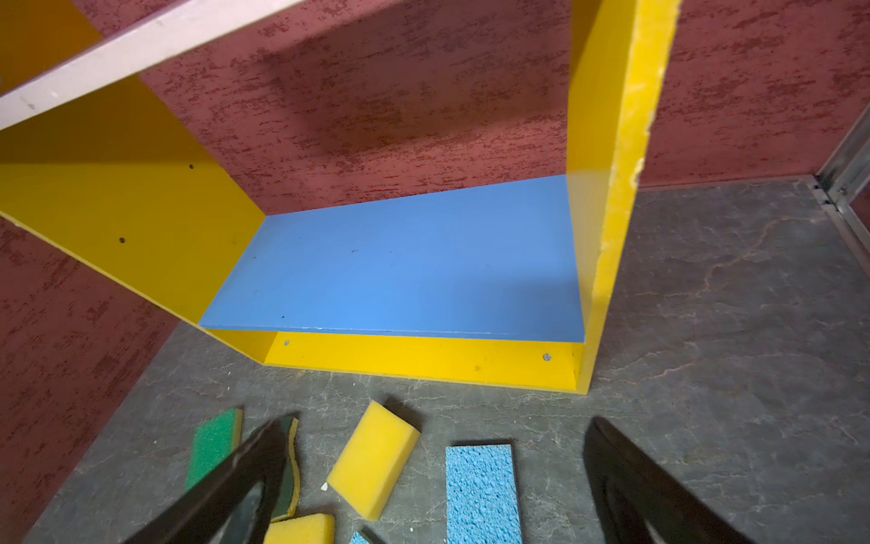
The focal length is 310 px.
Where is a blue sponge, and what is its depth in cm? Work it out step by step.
Position in the image: (481, 482)
Edges: (447, 495), (516, 494)
Size in pixels = sqrt((516 - 447)^2 + (495 - 494)^2) = 69 px
Actual size ≈ 7.3 cm
Distance from the camera = focal length * actual size / size in pixels = 310 * 7.3 / 69 = 32.8 cm
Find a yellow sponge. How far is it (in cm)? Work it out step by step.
Position in the image: (376, 454)
Edges: (345, 446), (398, 476)
Size in pixels = sqrt((398 - 345)^2 + (476 - 446)^2) = 61 px
Actual size ≈ 7.3 cm
Distance from the camera = focal length * actual size / size in pixels = 310 * 7.3 / 61 = 37.1 cm
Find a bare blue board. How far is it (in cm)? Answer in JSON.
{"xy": [451, 263], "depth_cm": 34.6}
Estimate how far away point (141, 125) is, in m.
0.375
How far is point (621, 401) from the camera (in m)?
0.345
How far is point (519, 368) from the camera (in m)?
0.389
